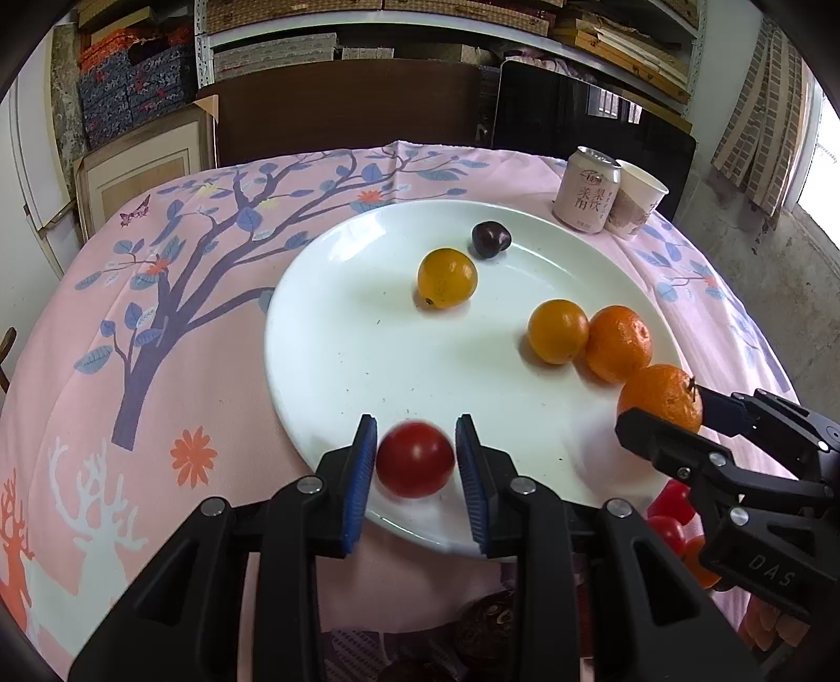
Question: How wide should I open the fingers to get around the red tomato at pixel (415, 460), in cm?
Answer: 2.7 cm

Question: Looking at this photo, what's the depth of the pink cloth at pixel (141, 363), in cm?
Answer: 16.5 cm

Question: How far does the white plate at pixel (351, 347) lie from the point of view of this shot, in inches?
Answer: 7.1 in

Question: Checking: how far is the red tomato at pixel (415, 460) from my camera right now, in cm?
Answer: 10.3 cm

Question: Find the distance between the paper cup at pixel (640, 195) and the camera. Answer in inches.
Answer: 10.5 in

